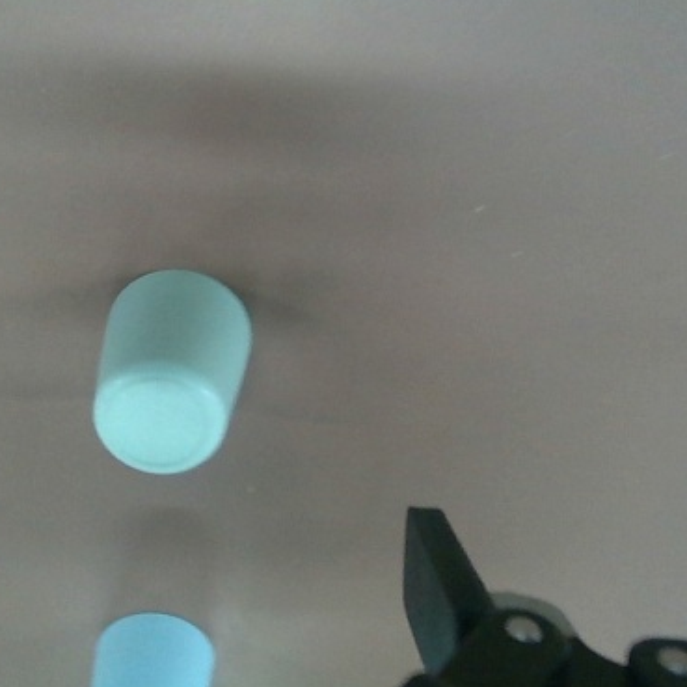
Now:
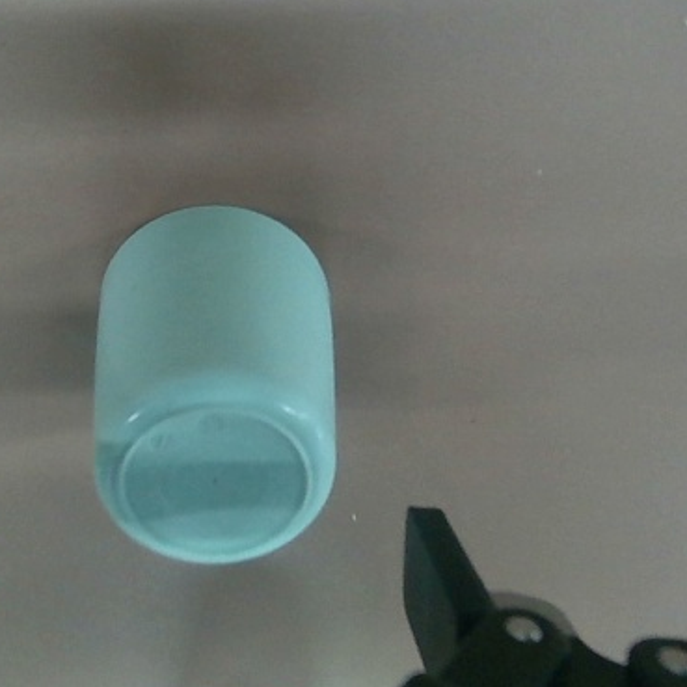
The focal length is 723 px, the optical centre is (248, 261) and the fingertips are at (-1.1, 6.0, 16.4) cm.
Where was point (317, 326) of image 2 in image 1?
[238, 356]
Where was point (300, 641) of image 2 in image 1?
[205, 575]
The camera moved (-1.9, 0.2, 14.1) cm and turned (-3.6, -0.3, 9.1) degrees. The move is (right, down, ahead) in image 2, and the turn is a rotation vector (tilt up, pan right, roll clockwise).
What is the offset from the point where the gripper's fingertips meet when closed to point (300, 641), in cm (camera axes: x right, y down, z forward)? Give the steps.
In image 1: (205, 575)
Lens distortion: small
Without the rotation = (205, 575) rotated by (3.6, 0.3, -9.1) degrees = (255, 525)
Shift in y = 525 - 641 = -116 px
Pixels from centre = 525 - 261 = 264 px
Depth = (focal length * move down - pixels from centre * move ahead) / shift = (723 * 0.2 - 264 * 14.1) / (-116) = (144.6 - 3722.4) / (-116) = -3577.8 / (-116) = 30.8 cm
Right of the camera: about 2.2 cm
Down from the camera: about 16.3 cm
Offset = (right, down, depth) - fingertips = (2.2, 16.3, 30.8) - (-1.1, 6.0, 16.4) = (3.3, 10.3, 14.4) cm
Between the fingers? no
